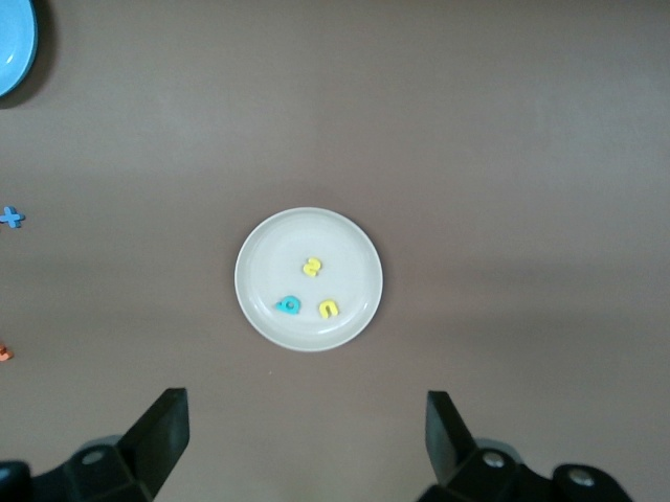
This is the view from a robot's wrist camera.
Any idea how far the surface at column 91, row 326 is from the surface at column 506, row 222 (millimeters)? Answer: 612 mm
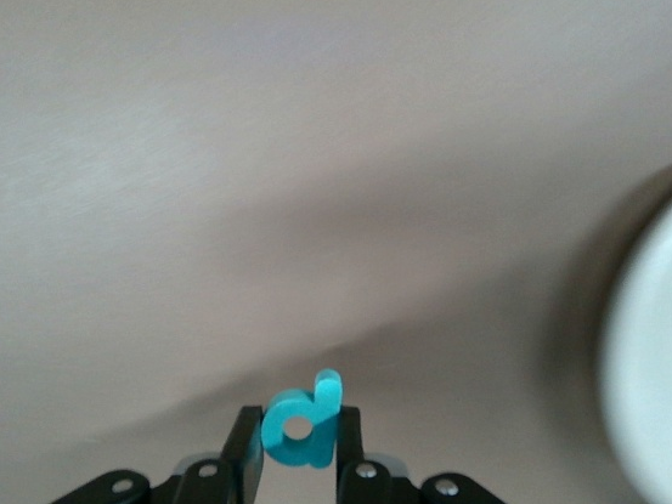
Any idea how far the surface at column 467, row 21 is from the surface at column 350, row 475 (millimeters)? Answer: 176 mm
